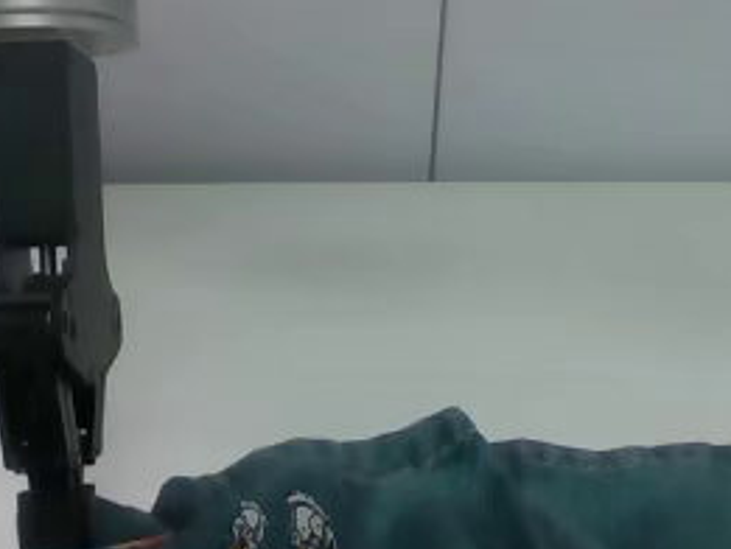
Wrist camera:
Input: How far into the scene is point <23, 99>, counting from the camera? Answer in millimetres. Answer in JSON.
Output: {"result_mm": 458}
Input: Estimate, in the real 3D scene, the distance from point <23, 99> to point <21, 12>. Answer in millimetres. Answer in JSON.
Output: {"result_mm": 23}
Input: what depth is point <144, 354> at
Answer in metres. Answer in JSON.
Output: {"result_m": 0.674}
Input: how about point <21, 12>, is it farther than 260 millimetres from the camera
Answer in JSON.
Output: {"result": true}
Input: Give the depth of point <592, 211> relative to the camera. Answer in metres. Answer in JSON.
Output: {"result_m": 0.886}
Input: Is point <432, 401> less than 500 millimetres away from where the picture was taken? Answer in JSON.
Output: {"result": false}
